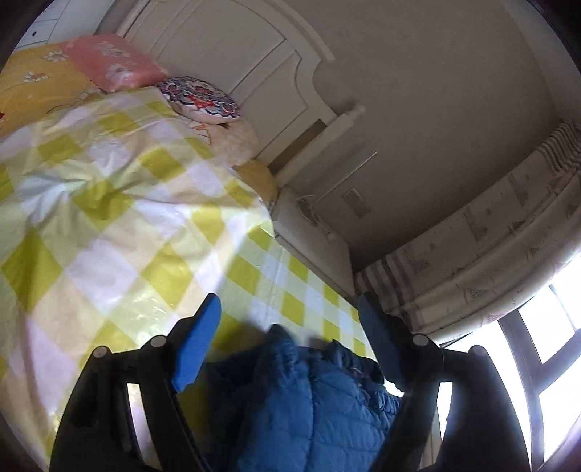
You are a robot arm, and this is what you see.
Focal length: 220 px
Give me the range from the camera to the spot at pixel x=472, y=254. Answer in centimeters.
78.1 cm
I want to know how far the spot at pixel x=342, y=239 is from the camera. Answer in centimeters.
122.6 cm
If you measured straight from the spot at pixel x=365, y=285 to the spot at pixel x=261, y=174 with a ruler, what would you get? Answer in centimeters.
69.6 cm
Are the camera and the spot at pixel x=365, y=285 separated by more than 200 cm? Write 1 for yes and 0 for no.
0
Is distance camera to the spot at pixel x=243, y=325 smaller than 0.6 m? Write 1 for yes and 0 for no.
1
